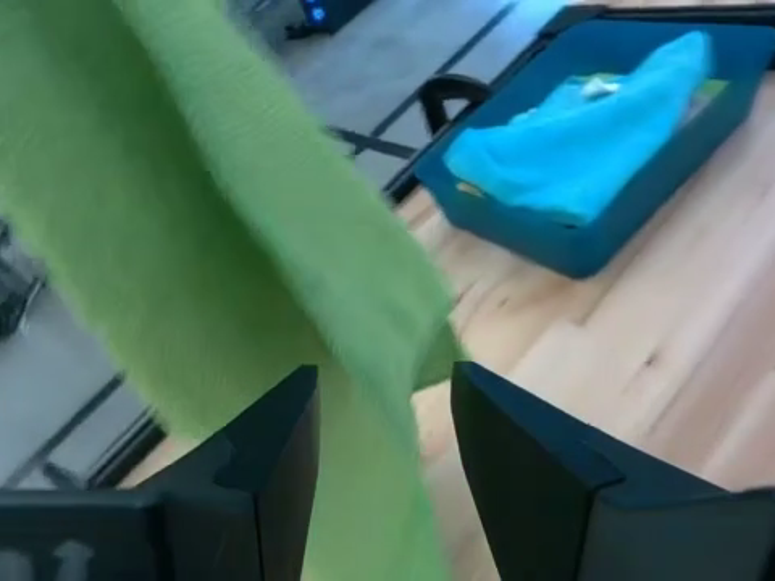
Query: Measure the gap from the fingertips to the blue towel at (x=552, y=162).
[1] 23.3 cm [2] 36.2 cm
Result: 2
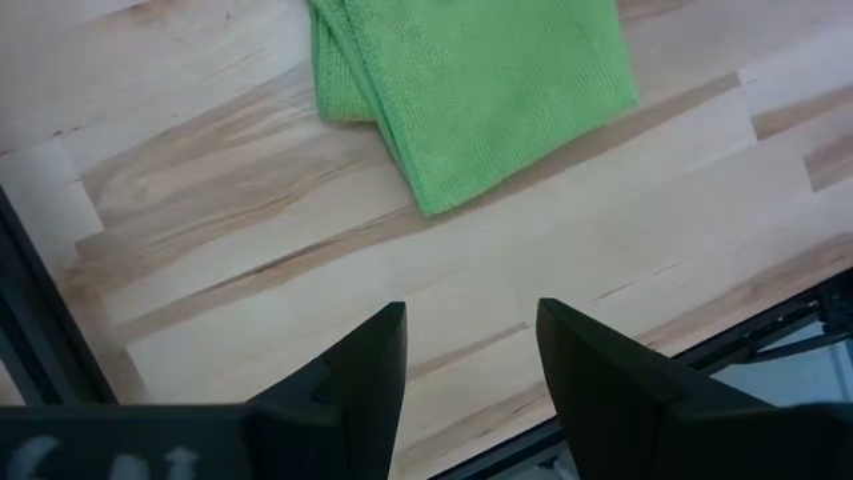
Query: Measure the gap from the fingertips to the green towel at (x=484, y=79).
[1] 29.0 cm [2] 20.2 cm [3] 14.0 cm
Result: 3
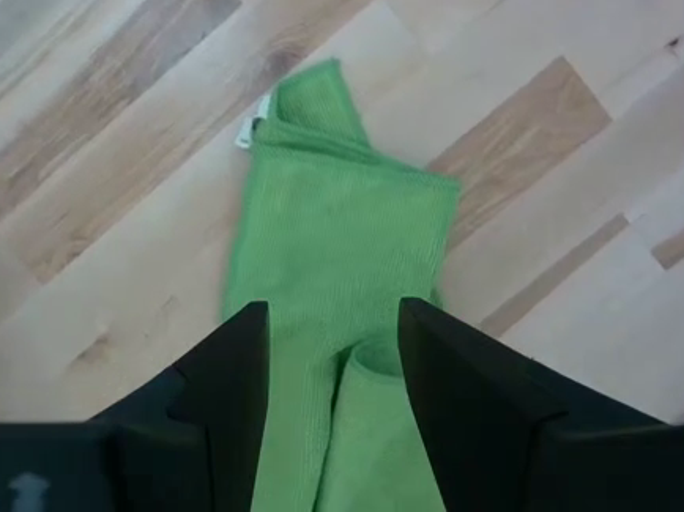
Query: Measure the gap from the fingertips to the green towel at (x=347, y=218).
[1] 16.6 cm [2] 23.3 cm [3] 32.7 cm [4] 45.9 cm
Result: 1
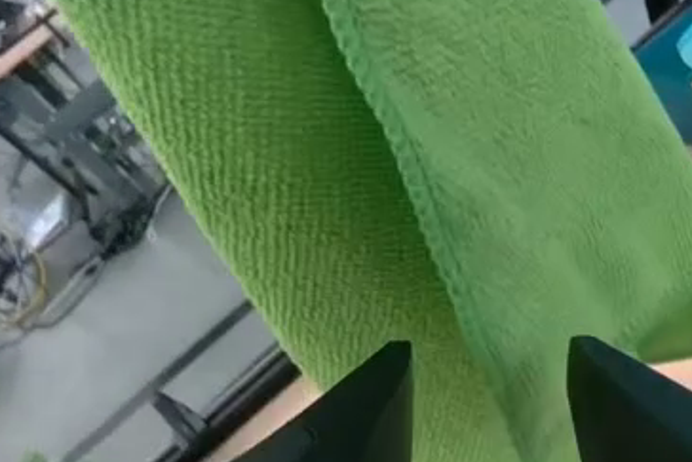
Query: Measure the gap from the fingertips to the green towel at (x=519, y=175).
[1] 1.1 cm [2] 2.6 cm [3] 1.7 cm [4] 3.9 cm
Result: 4
